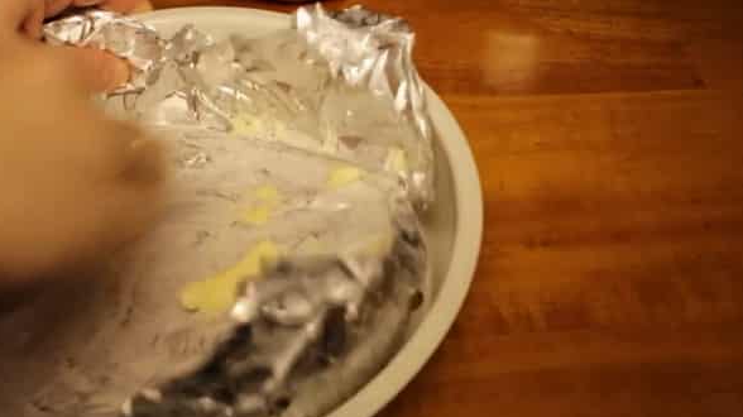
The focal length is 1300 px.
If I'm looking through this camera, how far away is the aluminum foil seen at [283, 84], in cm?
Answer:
It's about 63.9 cm away.
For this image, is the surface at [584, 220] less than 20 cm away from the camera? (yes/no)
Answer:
no
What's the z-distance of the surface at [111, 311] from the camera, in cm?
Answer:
The camera is 55.6 cm from the surface at [111, 311].
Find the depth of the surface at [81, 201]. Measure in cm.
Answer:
Approximately 46.9 cm.
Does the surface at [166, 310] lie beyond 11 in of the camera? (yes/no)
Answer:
yes
